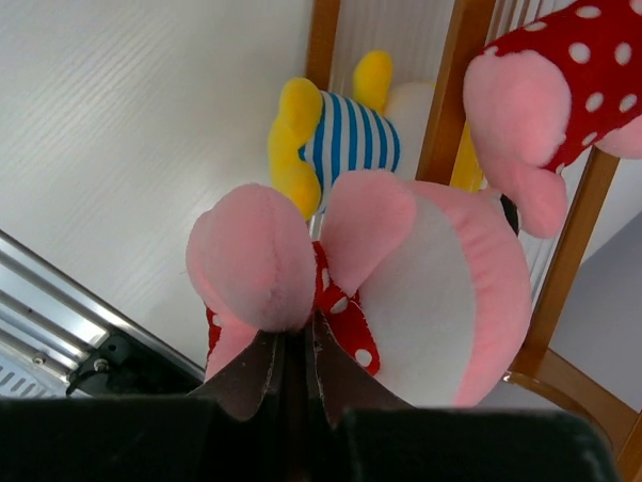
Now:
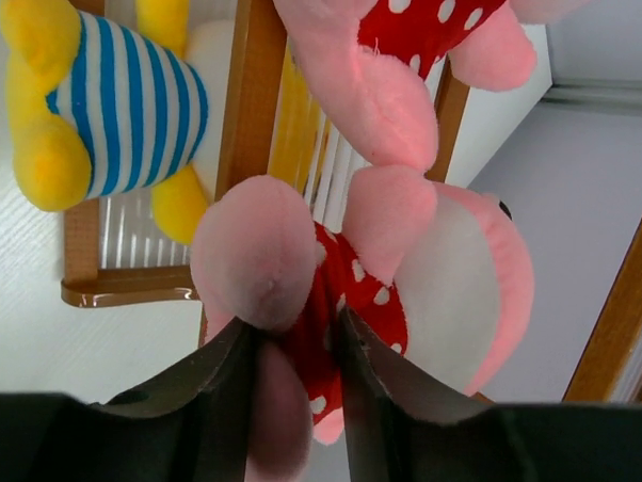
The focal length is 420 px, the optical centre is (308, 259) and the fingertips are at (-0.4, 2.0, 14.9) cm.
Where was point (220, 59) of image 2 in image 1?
[410, 114]
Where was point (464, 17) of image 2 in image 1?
[617, 102]
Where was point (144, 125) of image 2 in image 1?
[356, 165]
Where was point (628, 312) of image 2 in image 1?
out of view
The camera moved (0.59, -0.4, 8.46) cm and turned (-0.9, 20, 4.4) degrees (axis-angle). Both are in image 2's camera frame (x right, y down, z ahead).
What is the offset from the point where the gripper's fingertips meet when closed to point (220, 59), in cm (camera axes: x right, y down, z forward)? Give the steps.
Match in image 1: (410, 114)
Lens distortion: small
Without the rotation = (410, 114) rotated by (0.9, -20, -4.4) degrees = (250, 108)
Parallax in y = 108 - 59 = 49 px
Pixels from centre = 108 - 259 = -151 px
Depth = (focal length * move down - pixels from centre * move ahead) / parallax = (420 * (-0.4) - (-151) * 8.46) / 49 = (-168 - (-1277.46)) / 49 = 1109.46 / 49 = 22.6 cm
Right of the camera ≈ -4.8 cm
Down from the camera ≈ -11.0 cm
Offset = (right, down, depth) - fingertips = (-4.8, -11.0, 22.6) - (-0.4, 2.0, 14.9) = (-4.4, -13.0, 7.7) cm
Between the fingers? no
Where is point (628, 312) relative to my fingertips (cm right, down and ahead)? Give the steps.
Match in image 1: out of view, so can't triangulate
Depth ≈ 18.9 cm
Right of the camera ≈ 14.7 cm
Down from the camera ≈ 2.4 cm
Offset = (right, down, depth) - fingertips = (14.7, 2.4, 18.9) - (-0.4, 2.0, 14.9) = (15.1, 0.4, 4.0) cm
Between the fingers? no
